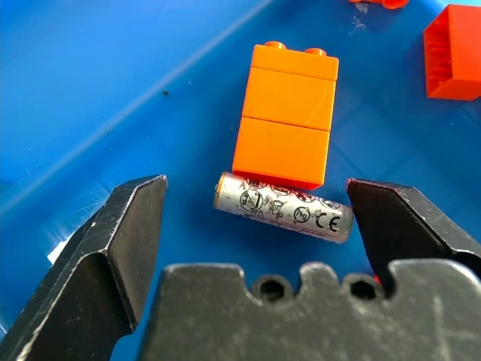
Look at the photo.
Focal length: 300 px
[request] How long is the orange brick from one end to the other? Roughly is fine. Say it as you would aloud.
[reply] thirty-one millimetres
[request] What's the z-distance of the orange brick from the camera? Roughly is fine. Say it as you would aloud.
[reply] one hundred two millimetres
